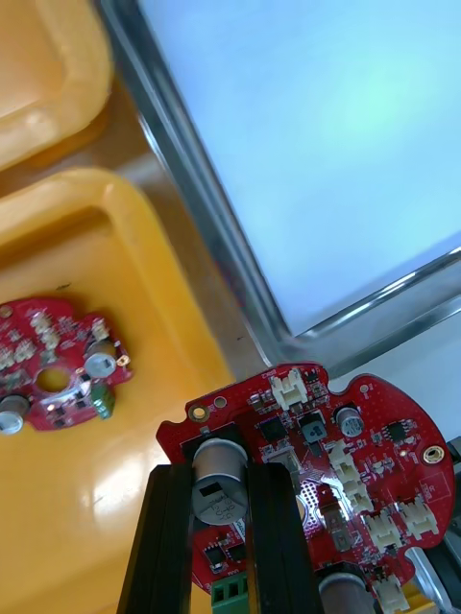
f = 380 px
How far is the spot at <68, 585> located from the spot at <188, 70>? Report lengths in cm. About 35.6 cm.
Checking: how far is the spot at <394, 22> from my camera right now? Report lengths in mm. 204 mm from the camera.
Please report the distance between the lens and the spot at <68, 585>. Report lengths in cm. That's 27.8 cm.
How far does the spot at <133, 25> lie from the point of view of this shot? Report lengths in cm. It's roughly 18.2 cm from the lens.
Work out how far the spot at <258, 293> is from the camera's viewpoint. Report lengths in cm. Roughly 23.4 cm.
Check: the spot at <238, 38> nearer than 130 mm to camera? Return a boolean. False
